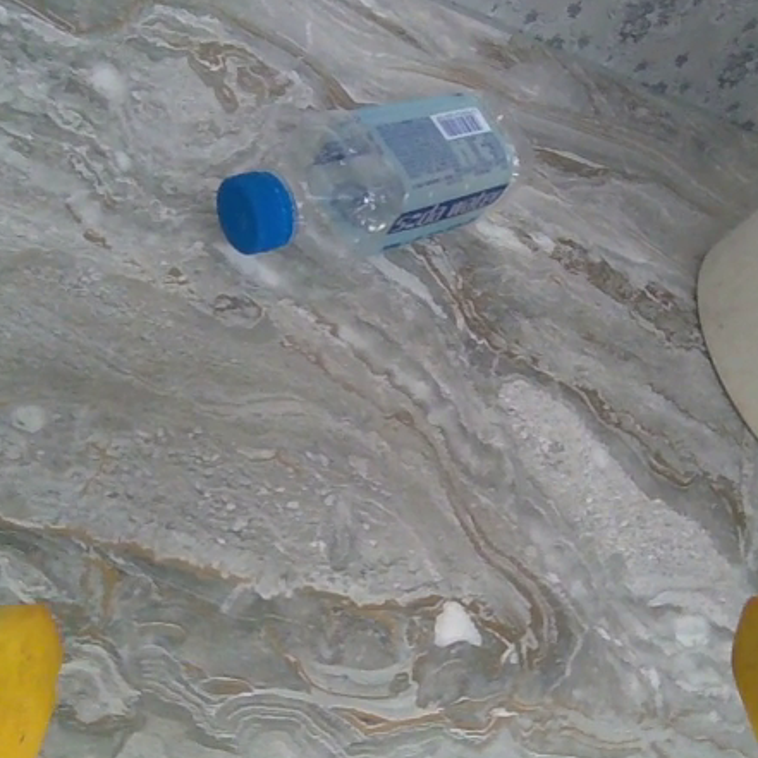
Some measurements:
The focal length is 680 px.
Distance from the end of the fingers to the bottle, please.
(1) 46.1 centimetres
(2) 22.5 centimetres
2
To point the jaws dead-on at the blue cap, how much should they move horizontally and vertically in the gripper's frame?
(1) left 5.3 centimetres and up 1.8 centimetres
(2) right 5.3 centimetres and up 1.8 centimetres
1
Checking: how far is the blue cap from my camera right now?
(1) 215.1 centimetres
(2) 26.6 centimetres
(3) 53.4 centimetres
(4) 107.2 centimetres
2
